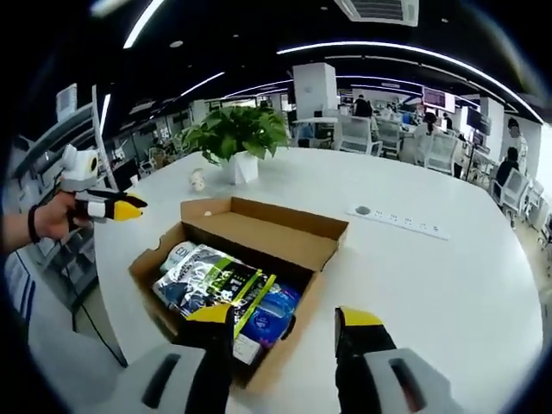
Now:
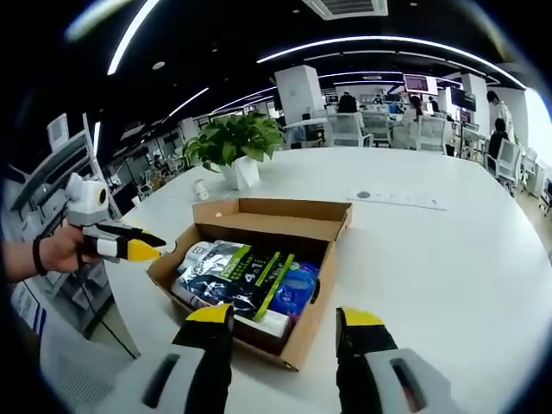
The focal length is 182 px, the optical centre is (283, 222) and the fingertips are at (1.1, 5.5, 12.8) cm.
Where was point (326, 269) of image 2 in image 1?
[309, 296]
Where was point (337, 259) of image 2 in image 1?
[324, 282]
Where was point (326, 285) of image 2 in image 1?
[304, 315]
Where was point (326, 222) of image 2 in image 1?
[319, 239]
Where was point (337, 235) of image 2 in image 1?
[327, 262]
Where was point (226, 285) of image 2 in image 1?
[203, 299]
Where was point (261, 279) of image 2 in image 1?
[238, 298]
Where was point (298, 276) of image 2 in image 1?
[277, 301]
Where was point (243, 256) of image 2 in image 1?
[224, 268]
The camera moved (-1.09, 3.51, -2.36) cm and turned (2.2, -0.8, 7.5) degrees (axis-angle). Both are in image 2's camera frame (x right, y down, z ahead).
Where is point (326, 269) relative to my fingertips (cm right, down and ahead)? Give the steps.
In image 1: (309, 296)
Lens distortion: too large to triangulate
Estimated depth: about 20.1 cm
Right of the camera: about 4.9 cm
Down from the camera: about 5.5 cm
From the fingertips = (right, down, depth) - fingertips = (4.9, 5.5, 20.1) - (1.1, 5.5, 12.8) = (3.8, 0.0, 7.3) cm
Would closing now pinch that exact spot? no
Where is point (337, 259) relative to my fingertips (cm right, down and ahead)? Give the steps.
In image 1: (324, 282)
Lens distortion: small
Without the rotation = (324, 282) rotated by (-2.2, 0.8, -7.5) degrees = (335, 284)
Parallax in y = 284 - 259 = 25 px
Pixels from centre = 284 - 222 = 62 px
Depth = (focal length * move down - pixels from centre * move ahead) / parallax = (182 * 3.51 - 62 * (-2.36)) / 25 = (638.82 - (-146.32)) / 25 = 785.14 / 25 = 31.4 cm
Right of the camera: about 9.8 cm
Down from the camera: about 6.7 cm
From the fingertips = (right, down, depth) - fingertips = (9.8, 6.7, 31.4) - (1.1, 5.5, 12.8) = (8.7, 1.2, 18.6) cm
Would closing now pinch that exact spot? no
